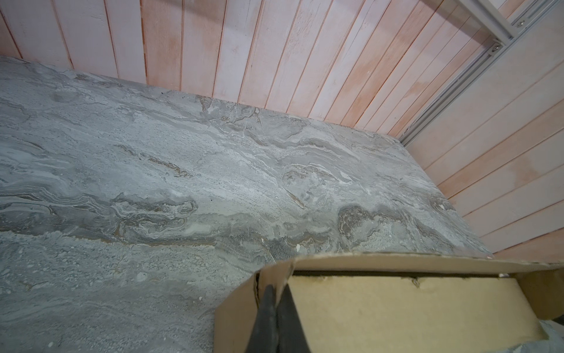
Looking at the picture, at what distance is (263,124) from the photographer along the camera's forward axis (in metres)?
0.500

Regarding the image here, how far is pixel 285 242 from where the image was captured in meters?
0.326

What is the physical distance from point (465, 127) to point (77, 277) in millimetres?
1003

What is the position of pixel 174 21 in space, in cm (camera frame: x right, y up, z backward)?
(-19.2, 28.3, -37.2)

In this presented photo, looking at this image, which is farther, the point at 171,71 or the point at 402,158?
the point at 402,158

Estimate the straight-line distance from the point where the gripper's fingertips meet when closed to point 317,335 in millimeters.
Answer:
40

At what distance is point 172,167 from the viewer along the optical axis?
328mm

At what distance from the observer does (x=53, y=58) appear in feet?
1.181

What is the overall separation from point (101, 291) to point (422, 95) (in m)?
0.941

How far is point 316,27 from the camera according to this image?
1.473ft

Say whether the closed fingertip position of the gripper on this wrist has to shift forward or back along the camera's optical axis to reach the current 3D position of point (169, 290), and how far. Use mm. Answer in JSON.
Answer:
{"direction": "forward", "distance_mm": 136}

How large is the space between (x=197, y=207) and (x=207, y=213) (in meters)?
0.018

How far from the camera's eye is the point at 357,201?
0.461m

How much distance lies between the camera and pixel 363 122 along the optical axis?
2.322ft

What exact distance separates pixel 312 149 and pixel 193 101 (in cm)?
30.6

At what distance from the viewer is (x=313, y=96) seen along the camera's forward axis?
22.67 inches

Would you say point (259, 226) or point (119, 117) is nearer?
point (259, 226)

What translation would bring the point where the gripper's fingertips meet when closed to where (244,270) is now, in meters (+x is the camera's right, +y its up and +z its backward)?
(-0.044, -0.064, -0.182)

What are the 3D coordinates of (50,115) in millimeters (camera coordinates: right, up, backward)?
(-345, 96, -302)

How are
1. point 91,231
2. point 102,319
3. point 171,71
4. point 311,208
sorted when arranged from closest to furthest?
point 102,319
point 91,231
point 311,208
point 171,71

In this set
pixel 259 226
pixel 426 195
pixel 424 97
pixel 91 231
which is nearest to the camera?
pixel 91 231

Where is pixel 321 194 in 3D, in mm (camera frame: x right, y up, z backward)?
(98, -26, -428)

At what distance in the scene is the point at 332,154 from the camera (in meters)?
0.542

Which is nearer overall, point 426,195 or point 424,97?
point 426,195

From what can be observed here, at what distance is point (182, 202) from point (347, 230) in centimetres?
30.6

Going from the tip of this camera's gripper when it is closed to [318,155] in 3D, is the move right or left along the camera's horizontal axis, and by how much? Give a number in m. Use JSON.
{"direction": "right", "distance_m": 0.109}

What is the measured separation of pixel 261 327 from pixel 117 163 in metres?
0.335
